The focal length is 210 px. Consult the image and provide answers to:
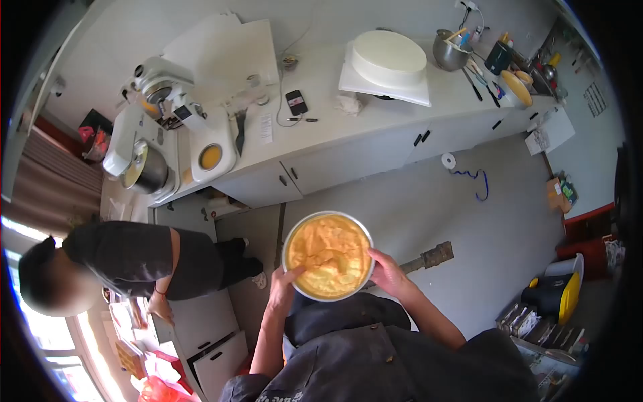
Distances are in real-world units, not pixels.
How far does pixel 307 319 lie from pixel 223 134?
814 mm

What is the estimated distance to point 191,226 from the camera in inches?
48.96

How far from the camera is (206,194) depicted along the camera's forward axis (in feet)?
4.622

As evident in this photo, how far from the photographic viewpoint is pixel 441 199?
1482mm

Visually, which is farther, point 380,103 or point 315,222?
point 380,103

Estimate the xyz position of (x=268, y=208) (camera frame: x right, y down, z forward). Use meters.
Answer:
(-0.382, 0.101, 1.610)

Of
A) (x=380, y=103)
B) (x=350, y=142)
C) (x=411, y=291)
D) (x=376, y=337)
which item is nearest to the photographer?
(x=376, y=337)

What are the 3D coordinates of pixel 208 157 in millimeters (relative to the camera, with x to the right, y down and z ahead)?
(-466, -165, 799)

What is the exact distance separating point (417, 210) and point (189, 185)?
5.237 feet

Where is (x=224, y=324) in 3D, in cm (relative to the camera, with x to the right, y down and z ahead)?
(-68.0, 94.8, 119.2)

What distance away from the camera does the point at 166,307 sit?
464mm

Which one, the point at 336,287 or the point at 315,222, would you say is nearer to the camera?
the point at 336,287

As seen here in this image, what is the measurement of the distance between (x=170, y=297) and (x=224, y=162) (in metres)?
0.604

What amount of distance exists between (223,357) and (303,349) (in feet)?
3.170

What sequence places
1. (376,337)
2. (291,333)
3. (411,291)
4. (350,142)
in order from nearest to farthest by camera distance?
(376,337)
(411,291)
(291,333)
(350,142)

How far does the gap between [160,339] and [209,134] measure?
896 millimetres

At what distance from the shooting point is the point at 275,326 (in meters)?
0.395

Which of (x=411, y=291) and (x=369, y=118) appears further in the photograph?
(x=369, y=118)

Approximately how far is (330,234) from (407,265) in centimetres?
129.0

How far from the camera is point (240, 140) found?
33.63 inches

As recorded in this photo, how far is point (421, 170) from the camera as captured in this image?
59.43 inches

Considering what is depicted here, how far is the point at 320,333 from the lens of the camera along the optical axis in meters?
0.426

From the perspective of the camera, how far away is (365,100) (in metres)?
0.812
